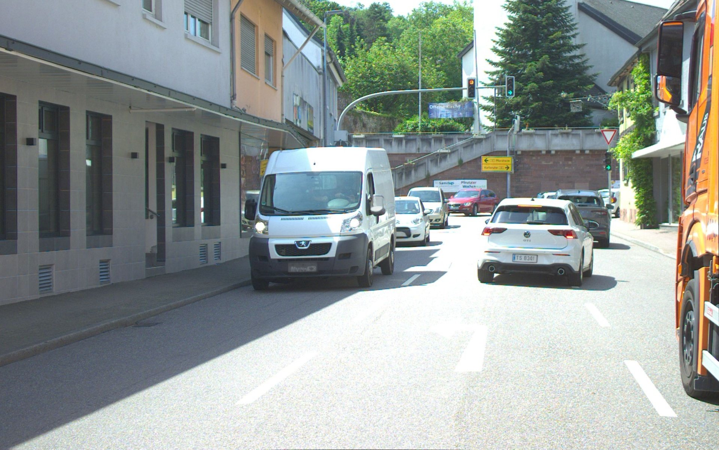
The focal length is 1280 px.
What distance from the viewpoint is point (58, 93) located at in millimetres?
18878

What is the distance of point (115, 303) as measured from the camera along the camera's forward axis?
713 inches

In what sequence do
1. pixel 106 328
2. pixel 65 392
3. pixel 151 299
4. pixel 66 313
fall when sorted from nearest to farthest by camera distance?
pixel 65 392, pixel 106 328, pixel 66 313, pixel 151 299

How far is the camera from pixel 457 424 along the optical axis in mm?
8514

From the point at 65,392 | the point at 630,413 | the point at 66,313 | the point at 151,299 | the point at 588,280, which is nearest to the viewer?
the point at 630,413

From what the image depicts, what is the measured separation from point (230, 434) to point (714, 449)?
3.09 meters

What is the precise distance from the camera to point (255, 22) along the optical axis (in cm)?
3139

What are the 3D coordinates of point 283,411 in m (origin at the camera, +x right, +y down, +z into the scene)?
(-0.54, 1.39, 9.40)

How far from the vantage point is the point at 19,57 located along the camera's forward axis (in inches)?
596

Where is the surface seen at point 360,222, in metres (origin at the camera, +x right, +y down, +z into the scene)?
(0.06, 0.03, 21.57)

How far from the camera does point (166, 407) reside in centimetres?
964

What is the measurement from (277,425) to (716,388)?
3152 millimetres

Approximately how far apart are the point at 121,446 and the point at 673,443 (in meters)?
3.48

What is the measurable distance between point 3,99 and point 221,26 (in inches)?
425

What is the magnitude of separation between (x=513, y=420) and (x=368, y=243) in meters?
13.0

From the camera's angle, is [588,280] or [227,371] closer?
[227,371]

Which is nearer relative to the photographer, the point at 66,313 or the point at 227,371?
the point at 227,371

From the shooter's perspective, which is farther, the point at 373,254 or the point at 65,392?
the point at 373,254

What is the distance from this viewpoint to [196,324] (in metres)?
16.3

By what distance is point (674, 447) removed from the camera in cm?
792

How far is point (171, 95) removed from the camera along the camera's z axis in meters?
20.1

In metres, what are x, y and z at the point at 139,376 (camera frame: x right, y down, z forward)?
(-1.94, 1.38, 11.45)

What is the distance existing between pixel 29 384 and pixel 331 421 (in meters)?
3.82
